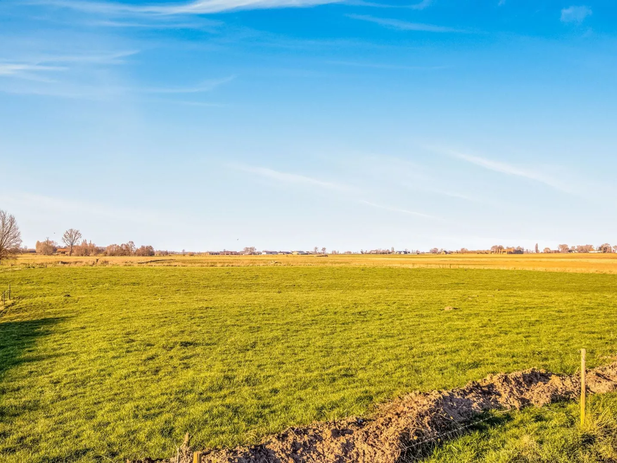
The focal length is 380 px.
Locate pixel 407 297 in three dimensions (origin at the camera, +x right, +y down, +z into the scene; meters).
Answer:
(9.51, 6.42, 36.81)

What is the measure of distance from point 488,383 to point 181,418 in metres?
9.45

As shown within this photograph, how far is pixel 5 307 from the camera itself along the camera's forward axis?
110 feet

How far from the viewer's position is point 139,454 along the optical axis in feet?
29.2

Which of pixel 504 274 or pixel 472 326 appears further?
pixel 504 274

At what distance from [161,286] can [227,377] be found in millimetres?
38021

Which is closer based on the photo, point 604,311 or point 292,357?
point 292,357

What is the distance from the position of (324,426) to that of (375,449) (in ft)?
4.68

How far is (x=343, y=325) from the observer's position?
79.6 feet

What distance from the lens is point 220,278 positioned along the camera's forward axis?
5780 centimetres

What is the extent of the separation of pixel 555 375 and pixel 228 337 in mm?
15295

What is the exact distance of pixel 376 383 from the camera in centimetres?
1347

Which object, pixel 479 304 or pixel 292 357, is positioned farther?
pixel 479 304

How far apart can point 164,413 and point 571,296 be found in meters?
41.0

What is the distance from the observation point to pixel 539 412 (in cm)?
1009

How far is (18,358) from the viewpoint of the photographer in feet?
59.7

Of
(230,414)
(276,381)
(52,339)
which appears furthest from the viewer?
(52,339)

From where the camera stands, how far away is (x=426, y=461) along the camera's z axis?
26.5ft

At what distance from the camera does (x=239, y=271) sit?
70239mm

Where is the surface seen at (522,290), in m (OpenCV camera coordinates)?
(25.91, 7.20, 46.22)

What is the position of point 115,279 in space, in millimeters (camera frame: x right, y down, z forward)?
(-28843, 7199, 56390)

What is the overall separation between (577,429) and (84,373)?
16829mm

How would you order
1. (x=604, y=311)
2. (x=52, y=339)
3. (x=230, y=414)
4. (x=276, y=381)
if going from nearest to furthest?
(x=230, y=414)
(x=276, y=381)
(x=52, y=339)
(x=604, y=311)
